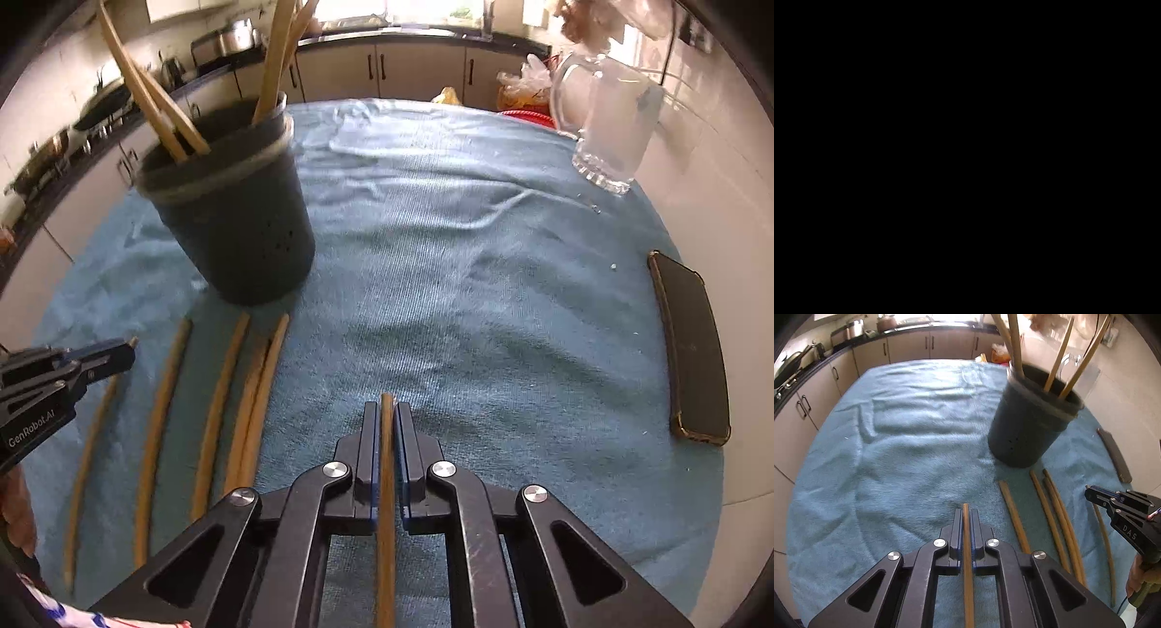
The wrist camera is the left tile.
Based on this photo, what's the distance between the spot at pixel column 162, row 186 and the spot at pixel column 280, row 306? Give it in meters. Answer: approximately 0.097m
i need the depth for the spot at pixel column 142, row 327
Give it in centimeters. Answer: approximately 16.5cm
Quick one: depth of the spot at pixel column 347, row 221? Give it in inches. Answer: approximately 7.8in
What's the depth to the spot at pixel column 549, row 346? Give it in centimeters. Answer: approximately 14.4cm
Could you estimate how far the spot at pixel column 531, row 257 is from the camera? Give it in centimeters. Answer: approximately 17.5cm
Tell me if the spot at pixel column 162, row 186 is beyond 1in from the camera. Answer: yes
